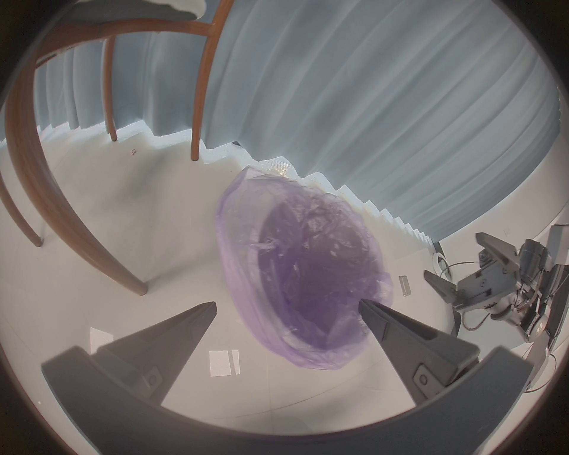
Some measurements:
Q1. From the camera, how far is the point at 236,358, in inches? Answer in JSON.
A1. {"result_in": 10.2}

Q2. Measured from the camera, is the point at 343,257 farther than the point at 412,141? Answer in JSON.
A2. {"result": false}

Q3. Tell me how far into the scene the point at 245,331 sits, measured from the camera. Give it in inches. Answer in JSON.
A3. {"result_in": 11.8}

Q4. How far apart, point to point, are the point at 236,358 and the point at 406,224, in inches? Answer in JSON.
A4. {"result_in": 57.8}

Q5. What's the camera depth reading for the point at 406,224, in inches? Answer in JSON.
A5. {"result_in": 43.7}

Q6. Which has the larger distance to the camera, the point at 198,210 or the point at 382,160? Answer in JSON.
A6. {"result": "point at 382,160"}

